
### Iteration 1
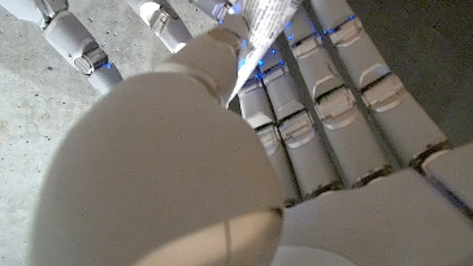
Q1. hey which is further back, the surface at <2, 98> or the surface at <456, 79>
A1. the surface at <2, 98>

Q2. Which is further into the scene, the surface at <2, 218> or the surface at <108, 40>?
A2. the surface at <2, 218>

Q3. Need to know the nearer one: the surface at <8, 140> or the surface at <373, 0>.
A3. the surface at <373, 0>


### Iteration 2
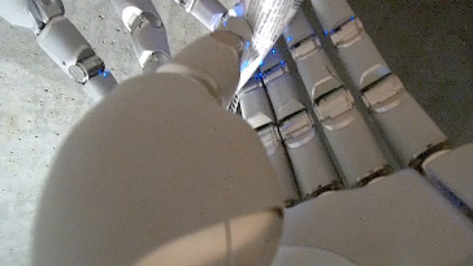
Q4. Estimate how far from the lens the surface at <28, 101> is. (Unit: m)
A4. approx. 0.756 meters

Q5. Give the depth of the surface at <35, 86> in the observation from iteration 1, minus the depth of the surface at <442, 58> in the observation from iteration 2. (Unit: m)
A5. 0.350 meters

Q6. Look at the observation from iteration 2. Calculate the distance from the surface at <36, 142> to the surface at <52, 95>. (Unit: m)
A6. approx. 0.132 meters

